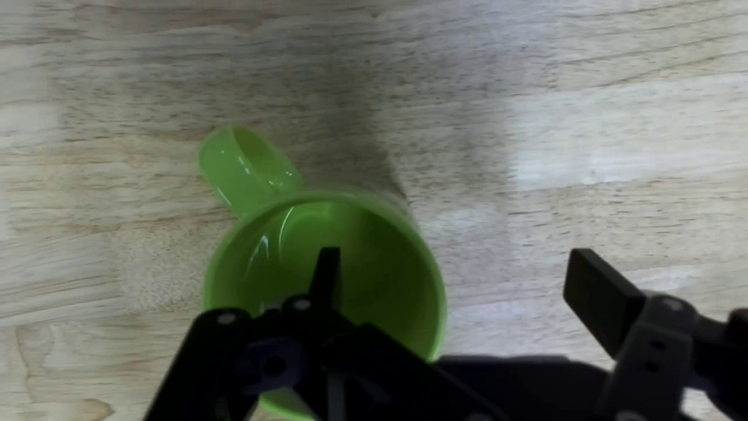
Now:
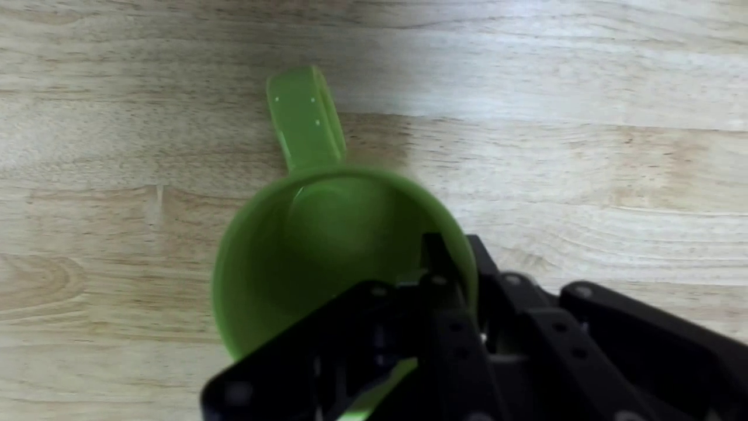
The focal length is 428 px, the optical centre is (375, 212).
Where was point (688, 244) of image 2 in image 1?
out of view
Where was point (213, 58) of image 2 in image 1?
[391, 150]
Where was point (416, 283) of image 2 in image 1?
on the gripper
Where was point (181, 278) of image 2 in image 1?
hidden
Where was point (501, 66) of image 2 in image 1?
[725, 110]
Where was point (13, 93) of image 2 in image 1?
[174, 220]
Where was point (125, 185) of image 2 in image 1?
hidden
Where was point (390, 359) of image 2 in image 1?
on the gripper
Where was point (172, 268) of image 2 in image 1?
hidden
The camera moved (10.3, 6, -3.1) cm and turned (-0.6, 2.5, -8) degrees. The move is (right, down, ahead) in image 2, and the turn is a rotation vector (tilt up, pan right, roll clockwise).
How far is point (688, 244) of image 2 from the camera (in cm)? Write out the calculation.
Match in image 1: out of view, so can't triangulate
Estimated depth: about 28.6 cm
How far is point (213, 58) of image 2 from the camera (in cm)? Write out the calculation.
Match in image 1: (391, 150)
Lens distortion: small
With the camera's turn undone = (391, 150) rotated by (0.6, -2.5, 8) degrees = (381, 147)
Parallax in x = 381 - 213 = 168 px
Pixels from centre = 381 - 375 = 6 px
Depth = (focal length * move right - pixels from centre * move ahead) / parallax = (428 * 10.3 - 6 * (-3.1)) / 168 = (4408.4 - (-18.6)) / 168 = 4427 / 168 = 26.4 cm
